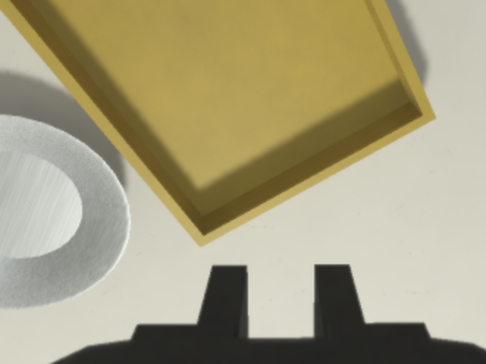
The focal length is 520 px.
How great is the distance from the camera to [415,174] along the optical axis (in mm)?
420

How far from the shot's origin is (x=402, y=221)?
445 millimetres

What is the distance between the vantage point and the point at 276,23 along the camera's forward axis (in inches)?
13.38

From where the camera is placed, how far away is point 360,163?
41.0 centimetres

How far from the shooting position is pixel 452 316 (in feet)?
1.691

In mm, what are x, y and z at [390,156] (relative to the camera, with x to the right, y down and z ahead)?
(118, -21, 409)

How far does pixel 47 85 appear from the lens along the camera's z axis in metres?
0.354

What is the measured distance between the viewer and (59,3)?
323 mm

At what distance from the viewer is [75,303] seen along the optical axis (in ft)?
1.499

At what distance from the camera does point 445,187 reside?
43.1 centimetres
